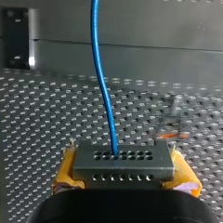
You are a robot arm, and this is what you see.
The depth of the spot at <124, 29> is 17.2 inches.
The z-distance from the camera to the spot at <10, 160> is 21.9 inches.
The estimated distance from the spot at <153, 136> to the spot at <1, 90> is 11.3 inches.
